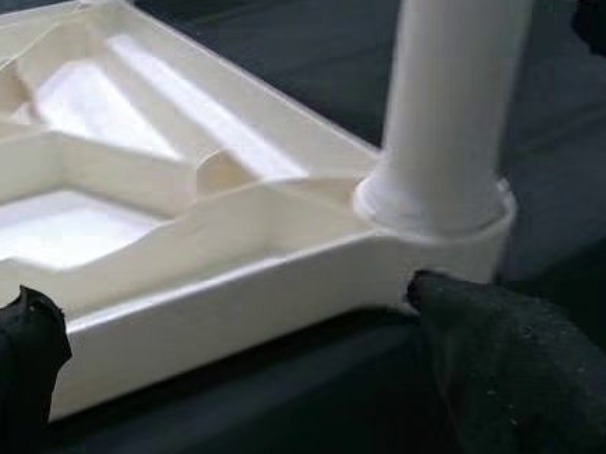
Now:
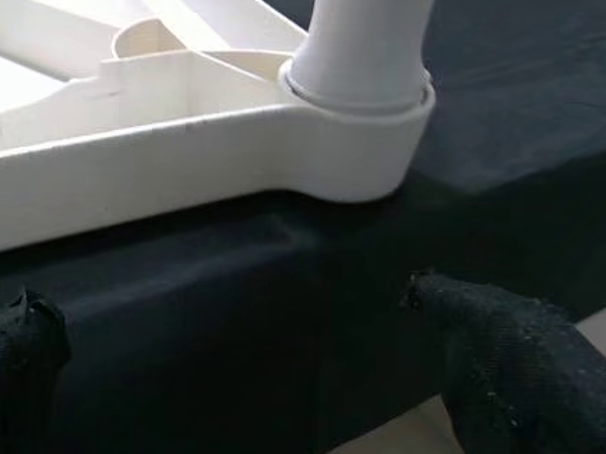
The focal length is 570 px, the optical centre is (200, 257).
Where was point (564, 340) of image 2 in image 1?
on the gripper
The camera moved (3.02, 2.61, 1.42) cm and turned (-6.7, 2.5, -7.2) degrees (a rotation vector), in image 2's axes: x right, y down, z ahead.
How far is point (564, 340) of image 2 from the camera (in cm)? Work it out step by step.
In image 1: it moves with the camera, so can't triangulate
Depth ~ 7.4 cm
